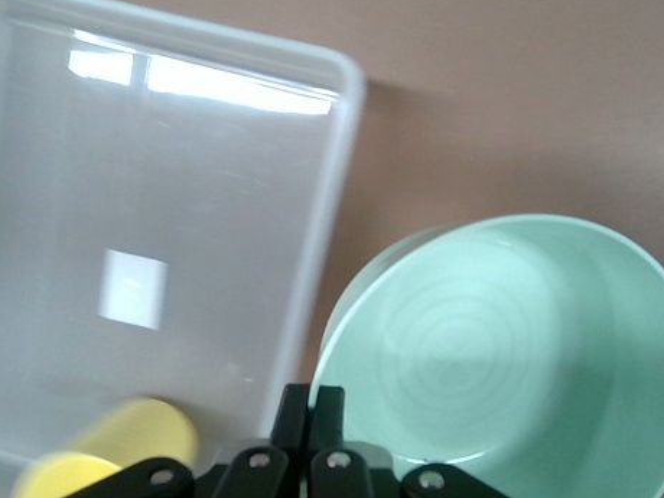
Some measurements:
Can you tell how far pixel x=651, y=117 is from the camera? Report lengths in cm.
=> ~30.8 centimetres
Who's closer to the camera, pixel x=631, y=223 or the bowl at x=516, y=351?
=> The bowl at x=516, y=351
Check: pixel x=503, y=45 nearer than 53 centimetres to camera?
=> Yes
what is distance between the bowl at x=516, y=351 and pixel x=503, y=45
Report lengths in cm.
=> ~18.5 centimetres
What's the camera's distance to pixel x=355, y=399? Report lengths in cm.
=> ~20.5 centimetres
Tell me the distance from the viewpoint to pixel x=472, y=303. Report lengths in cm.
=> ~20.6 centimetres
